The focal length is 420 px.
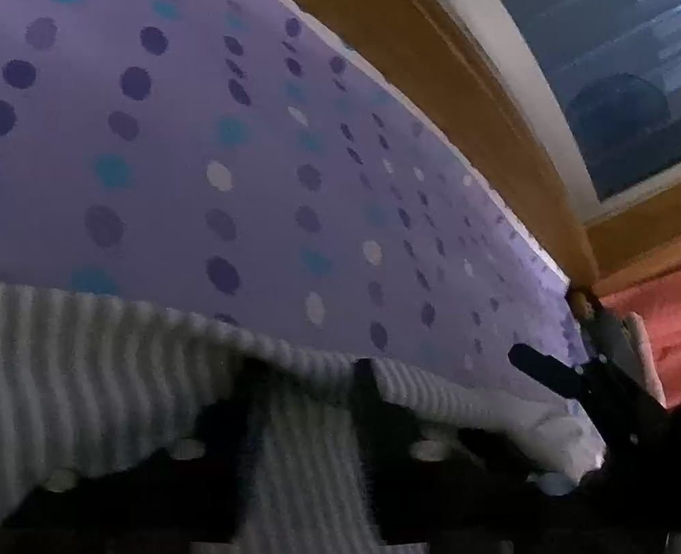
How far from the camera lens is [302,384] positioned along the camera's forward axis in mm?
133

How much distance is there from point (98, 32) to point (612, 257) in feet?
2.543

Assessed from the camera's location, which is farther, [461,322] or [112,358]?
[461,322]

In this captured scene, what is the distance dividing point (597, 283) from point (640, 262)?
0.093m

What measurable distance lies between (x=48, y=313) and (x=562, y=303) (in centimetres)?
66.8

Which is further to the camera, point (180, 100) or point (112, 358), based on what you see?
point (180, 100)

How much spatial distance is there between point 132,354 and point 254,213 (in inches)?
3.27

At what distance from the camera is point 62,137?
10.5 cm

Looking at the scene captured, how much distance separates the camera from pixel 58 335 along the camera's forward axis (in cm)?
8.0

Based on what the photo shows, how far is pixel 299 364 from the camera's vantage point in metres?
0.127

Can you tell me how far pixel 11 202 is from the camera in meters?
0.088

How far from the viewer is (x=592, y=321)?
2.018 ft

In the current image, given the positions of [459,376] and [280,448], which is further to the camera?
[459,376]

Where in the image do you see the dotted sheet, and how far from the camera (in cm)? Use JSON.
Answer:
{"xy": [51, 77], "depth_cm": 10.5}

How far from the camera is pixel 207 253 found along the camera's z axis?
0.138m

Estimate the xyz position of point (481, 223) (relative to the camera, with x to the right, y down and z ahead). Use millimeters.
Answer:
(135, -50, 383)

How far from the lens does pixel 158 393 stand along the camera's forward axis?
0.096m

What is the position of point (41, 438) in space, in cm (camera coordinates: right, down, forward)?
(-6.5, 3.7, 7.0)
